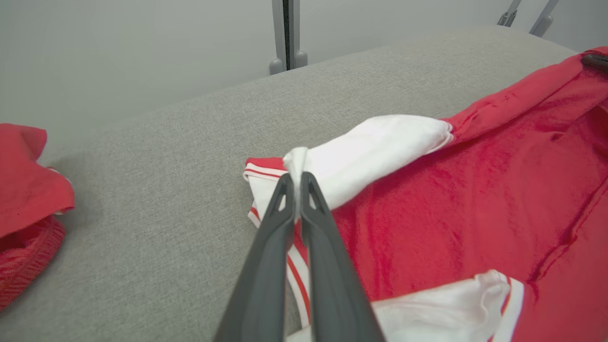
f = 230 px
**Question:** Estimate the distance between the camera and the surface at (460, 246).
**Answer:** 162 millimetres

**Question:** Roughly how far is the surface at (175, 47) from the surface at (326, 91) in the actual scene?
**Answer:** 399 millimetres

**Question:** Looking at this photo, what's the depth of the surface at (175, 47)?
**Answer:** 502 millimetres

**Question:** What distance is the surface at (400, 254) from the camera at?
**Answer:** 160 millimetres

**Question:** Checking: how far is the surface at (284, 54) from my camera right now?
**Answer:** 644 millimetres

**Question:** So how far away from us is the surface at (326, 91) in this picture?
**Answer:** 312 millimetres

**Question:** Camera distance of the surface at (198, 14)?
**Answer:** 482 millimetres

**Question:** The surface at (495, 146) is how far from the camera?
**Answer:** 221 millimetres

